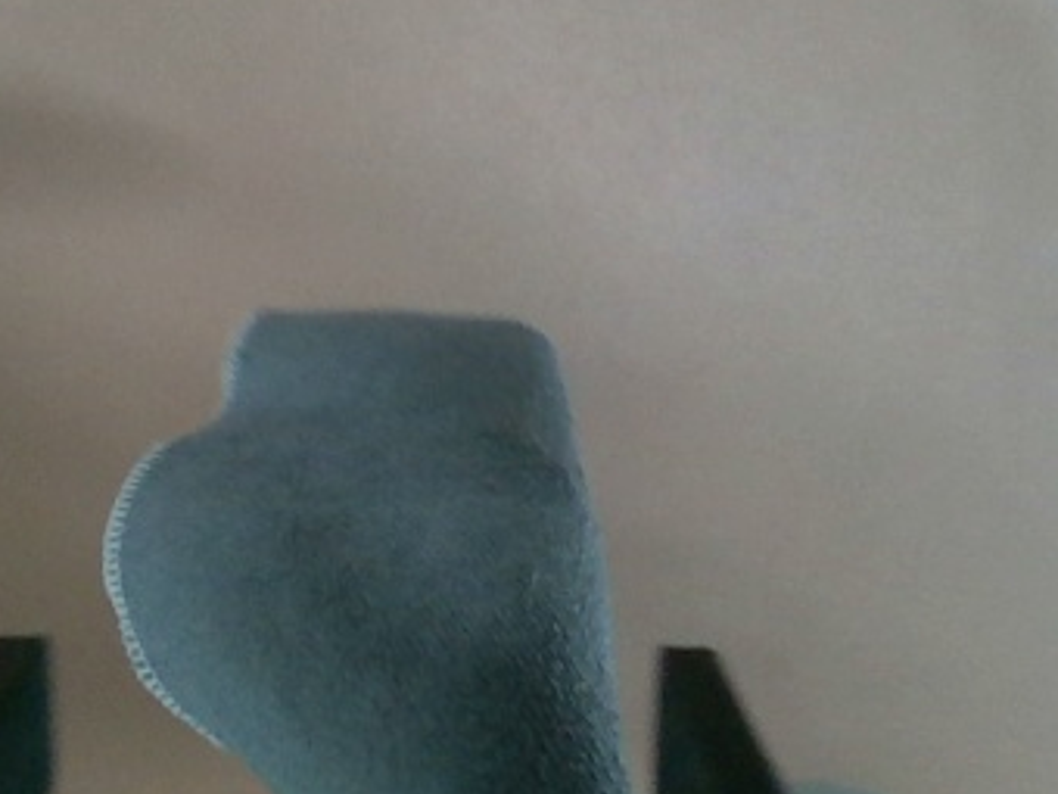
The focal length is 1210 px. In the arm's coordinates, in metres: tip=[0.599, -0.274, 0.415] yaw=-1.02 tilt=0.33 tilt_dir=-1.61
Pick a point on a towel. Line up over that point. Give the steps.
Towel: pixel (390, 667)
Going straight down, the gripper lands at: (299, 579)
Gap right in the image ≈ 0.011 m
Gap up in the image ≈ -0.008 m
Image right, in the arm's axes = (cos(yaw), sin(yaw)) = (cos(-1.02), sin(-1.02)) = (0.523, -0.852)
Image up, in the arm's axes = (-sin(yaw), cos(yaw)) = (0.852, 0.523)
Move = gap right · image right + gap up · image up = 0.011 · (0.523, -0.852) + (-0.008) · (0.852, 0.523) = (-0.001, -0.014) m
Goal = tip + move = (0.599, -0.274) + (-0.001, -0.014) = (0.598, -0.288) m
Distance to move = √((-0.001)² + (-0.014)²) = 0.014 m
Already lined up (within 0.02 m)? 0.014 < 0.02, so yes
